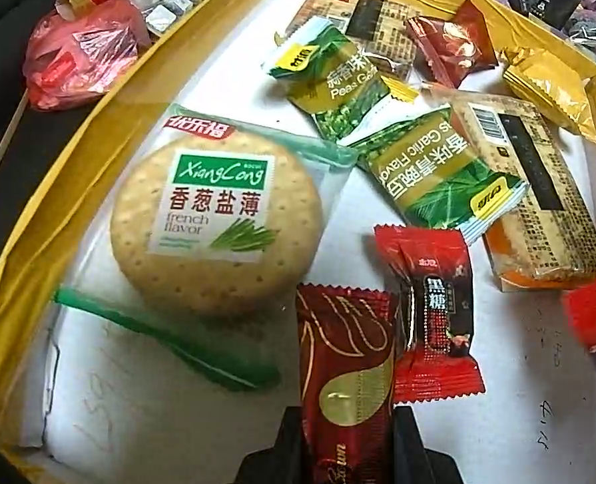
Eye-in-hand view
What's the z-distance of pixel (543,16) from the camera?
[A] 0.530 meters
[B] 0.295 meters
B
Which of these is closer to the viewer: pixel (307,164) or pixel (252,442)?
[A] pixel (307,164)
[B] pixel (252,442)
B
Give me the range from the camera to pixel (151,401).
[A] 0.038 meters
[B] 0.022 meters
[C] 0.068 meters
[D] 0.119 meters
D
Pixel (179,31) or pixel (192,371), farther from camera?
[A] pixel (179,31)
[B] pixel (192,371)
A
So how far away from us is pixel (216,295) in this picture?
[A] 0.123 meters
[B] 0.179 meters
[C] 0.377 meters
[D] 0.260 meters
A
